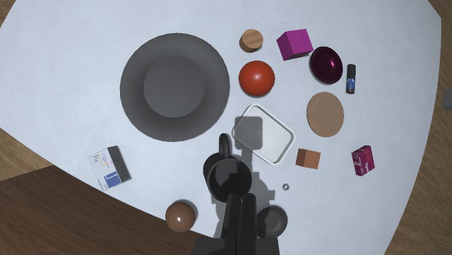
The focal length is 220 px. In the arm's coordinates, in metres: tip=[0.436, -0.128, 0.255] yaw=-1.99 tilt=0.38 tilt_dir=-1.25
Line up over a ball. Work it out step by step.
Ball: at (180, 217)
Spot straight below the gripper: (211, 161)
Gap right in the picture ≈ -0.062 m
Gap up in the picture ≈ -0.086 m
Picture right, in the arm's axes = (cos(yaw), sin(yaw)) = (cos(-1.99), sin(-1.99)) = (-0.407, -0.913)
Picture up, in the arm's axes = (-sin(yaw), cos(yaw)) = (0.913, -0.407)
Move = gap right · picture right + gap up · picture up = -0.062 · (-0.407, -0.913) + (-0.086) · (0.913, -0.407) = (-0.053, 0.092) m
Goal = tip + move = (0.436, -0.128) + (-0.053, 0.092) = (0.383, -0.036) m
Distance to move = √((-0.053)² + 0.092²) = 0.106 m
Lined up before the move (within 0.02 m)? 0.106 ≥ 0.02, so no
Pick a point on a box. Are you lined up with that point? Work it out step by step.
Box: at (108, 168)
Spot straight below the gripper: (211, 161)
Gap right in the picture ≈ -0.181 m
Gap up in the picture ≈ 0.003 m
Picture right, in the arm's axes = (cos(yaw), sin(yaw)) = (cos(-1.99), sin(-1.99)) = (-0.407, -0.913)
Picture up, in the arm's axes = (-sin(yaw), cos(yaw)) = (0.913, -0.407)
Move = gap right · picture right + gap up · picture up = -0.181 · (-0.407, -0.913) + 0.003 · (0.913, -0.407) = (0.076, 0.164) m
Goal = tip + move = (0.436, -0.128) + (0.076, 0.164) = (0.512, 0.036) m
Distance to move = √(0.076² + 0.164²) = 0.181 m
Lined up (within 0.02 m)? 0.181 ≥ 0.02, so no
